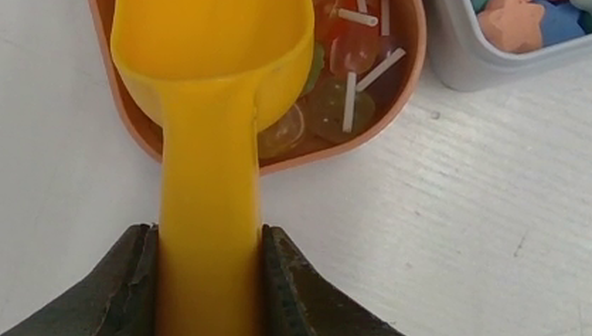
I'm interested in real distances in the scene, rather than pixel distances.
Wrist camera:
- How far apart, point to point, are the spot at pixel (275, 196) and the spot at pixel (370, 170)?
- 1.5 inches
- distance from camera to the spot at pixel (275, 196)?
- 9.4 inches
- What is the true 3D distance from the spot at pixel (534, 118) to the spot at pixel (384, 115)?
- 2.7 inches
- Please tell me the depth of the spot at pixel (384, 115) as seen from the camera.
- 7.7 inches
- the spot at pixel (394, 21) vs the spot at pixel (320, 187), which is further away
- the spot at pixel (320, 187)
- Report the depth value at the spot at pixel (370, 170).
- 9.3 inches
